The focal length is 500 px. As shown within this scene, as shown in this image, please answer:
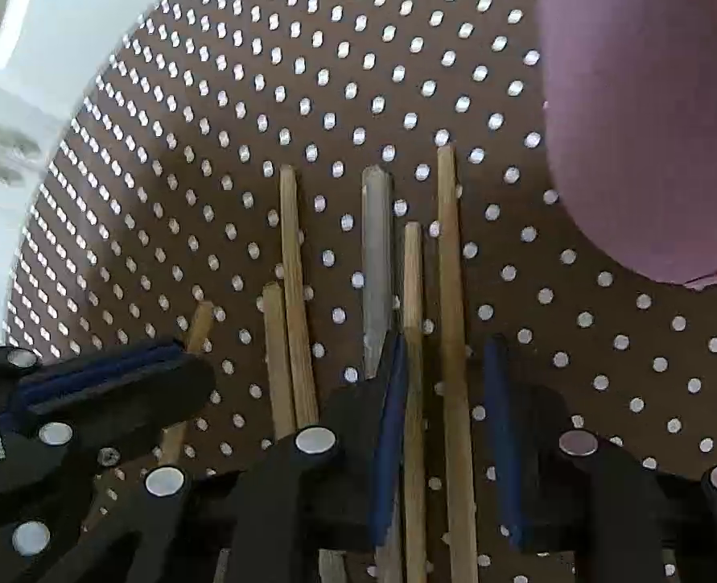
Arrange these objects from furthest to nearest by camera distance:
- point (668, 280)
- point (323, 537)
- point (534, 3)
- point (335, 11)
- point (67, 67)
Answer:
1. point (67, 67)
2. point (335, 11)
3. point (534, 3)
4. point (668, 280)
5. point (323, 537)

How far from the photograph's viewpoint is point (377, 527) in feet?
0.225

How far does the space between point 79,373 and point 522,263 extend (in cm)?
11.6

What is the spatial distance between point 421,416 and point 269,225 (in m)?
0.071

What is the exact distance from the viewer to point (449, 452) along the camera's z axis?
0.405 feet

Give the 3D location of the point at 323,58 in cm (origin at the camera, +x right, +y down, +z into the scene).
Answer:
(-1.3, -7.5, 15.0)

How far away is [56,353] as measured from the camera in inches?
7.23

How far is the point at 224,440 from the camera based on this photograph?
0.149 meters

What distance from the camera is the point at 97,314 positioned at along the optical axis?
175 millimetres

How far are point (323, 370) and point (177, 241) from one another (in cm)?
6.9

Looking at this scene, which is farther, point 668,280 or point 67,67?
point 67,67

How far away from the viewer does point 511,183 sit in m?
0.124

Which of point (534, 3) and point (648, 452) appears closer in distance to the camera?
point (648, 452)

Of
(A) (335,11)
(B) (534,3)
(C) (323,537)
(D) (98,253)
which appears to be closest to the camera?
(C) (323,537)

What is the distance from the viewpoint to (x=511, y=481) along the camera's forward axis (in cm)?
7.5

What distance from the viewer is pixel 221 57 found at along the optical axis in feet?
0.549

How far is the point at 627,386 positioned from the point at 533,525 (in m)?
0.060

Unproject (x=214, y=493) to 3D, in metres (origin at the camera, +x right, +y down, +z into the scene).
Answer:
(-0.025, 0.034, 0.076)

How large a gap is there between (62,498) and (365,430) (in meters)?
0.063

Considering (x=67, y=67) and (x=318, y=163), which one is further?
(x=67, y=67)

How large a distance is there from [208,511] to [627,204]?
8.9cm

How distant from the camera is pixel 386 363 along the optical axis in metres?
0.108

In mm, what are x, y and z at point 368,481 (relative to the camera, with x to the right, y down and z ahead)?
(1, 30, 75)
